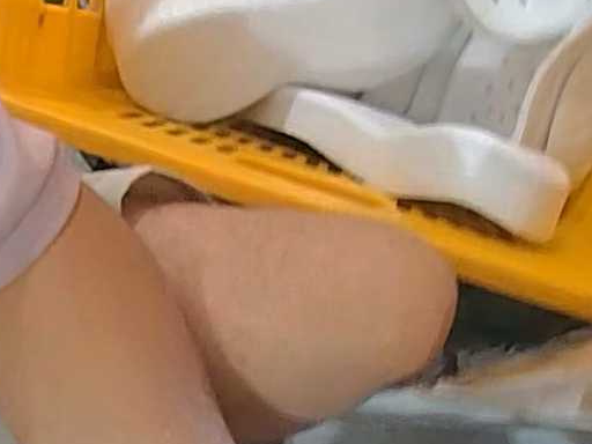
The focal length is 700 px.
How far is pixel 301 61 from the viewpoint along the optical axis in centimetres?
58.3

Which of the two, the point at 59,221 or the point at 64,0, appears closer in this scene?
the point at 59,221

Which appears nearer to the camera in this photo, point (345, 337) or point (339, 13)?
point (345, 337)

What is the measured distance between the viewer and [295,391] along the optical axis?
325 mm

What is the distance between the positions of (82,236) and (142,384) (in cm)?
6.5

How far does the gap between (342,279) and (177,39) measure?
284 mm

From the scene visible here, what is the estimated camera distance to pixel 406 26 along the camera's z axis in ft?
2.005

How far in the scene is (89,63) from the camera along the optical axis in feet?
1.948

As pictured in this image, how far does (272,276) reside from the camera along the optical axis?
1.062ft

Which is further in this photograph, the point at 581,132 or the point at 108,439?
the point at 581,132

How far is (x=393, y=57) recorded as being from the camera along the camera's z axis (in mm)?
626

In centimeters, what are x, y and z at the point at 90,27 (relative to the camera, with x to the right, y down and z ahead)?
(-16.3, -15.1, 57.8)

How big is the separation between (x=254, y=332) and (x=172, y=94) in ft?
0.959

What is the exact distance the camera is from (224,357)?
32.0 cm

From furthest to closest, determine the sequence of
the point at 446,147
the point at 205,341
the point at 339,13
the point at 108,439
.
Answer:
1. the point at 339,13
2. the point at 446,147
3. the point at 205,341
4. the point at 108,439

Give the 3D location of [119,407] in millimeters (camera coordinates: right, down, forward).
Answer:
(-70, 74, 269)

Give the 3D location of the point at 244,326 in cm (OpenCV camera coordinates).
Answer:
(-2.4, 4.9, 32.0)

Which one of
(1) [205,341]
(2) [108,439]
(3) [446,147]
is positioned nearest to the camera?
(2) [108,439]

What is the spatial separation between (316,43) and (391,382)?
329 millimetres

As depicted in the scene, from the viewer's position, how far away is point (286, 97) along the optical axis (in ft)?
1.975

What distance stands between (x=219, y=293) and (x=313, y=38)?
310mm

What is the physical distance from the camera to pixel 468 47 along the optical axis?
0.636 metres

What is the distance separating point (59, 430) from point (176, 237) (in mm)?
108
